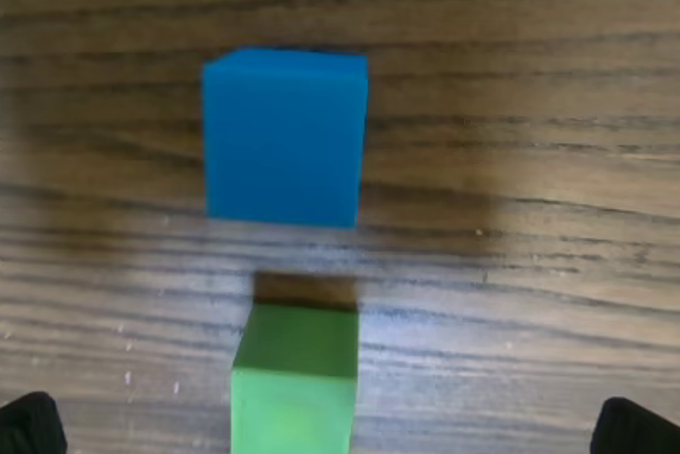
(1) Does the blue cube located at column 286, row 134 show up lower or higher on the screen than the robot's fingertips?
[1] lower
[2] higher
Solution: [2] higher
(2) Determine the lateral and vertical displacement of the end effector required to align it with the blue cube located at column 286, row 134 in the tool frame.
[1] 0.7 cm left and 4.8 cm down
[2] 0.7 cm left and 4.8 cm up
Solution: [2] 0.7 cm left and 4.8 cm up
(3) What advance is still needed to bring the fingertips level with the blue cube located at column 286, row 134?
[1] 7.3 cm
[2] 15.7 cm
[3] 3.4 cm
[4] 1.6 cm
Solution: [4] 1.6 cm
